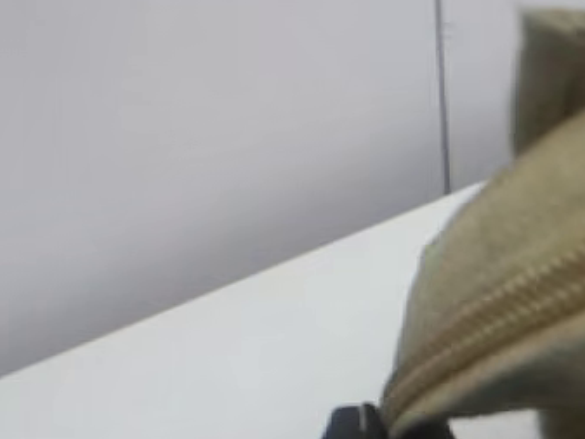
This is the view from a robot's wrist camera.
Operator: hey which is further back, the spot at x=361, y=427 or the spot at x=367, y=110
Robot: The spot at x=367, y=110.
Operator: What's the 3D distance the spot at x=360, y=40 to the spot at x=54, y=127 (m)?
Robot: Roughly 0.184 m.
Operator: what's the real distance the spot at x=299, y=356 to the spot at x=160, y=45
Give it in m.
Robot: Roughly 0.170 m.
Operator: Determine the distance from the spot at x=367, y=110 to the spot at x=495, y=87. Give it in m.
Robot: Roughly 0.111 m.
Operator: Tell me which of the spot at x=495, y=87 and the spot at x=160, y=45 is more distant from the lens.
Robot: The spot at x=495, y=87.
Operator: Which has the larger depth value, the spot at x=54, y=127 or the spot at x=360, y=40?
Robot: The spot at x=360, y=40.
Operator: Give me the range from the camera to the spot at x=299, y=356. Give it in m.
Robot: Roughly 0.398 m.
